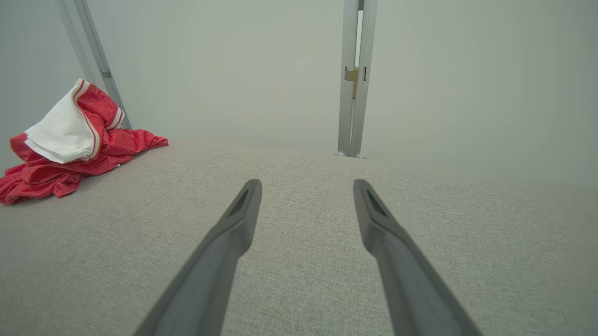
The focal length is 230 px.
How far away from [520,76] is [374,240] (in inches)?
27.49

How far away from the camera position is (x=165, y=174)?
39.5 cm

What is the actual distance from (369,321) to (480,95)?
0.63m

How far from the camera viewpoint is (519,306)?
18.7 centimetres

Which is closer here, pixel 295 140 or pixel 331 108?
pixel 331 108

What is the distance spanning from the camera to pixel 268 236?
0.864 ft

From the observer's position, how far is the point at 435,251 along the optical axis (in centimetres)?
23.8

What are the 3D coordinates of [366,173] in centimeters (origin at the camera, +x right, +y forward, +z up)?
(11.3, 38.7, -1.2)

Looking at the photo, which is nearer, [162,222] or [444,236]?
[444,236]

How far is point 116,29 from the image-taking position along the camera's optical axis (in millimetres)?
824

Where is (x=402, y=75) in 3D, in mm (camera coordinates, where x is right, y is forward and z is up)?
(273, 603, 237)

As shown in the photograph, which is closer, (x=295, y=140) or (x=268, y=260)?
(x=268, y=260)

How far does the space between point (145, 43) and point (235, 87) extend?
38.3cm

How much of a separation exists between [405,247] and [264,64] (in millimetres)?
738

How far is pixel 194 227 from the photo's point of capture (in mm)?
280

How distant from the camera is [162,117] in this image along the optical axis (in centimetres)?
95.8

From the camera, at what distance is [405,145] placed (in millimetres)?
684
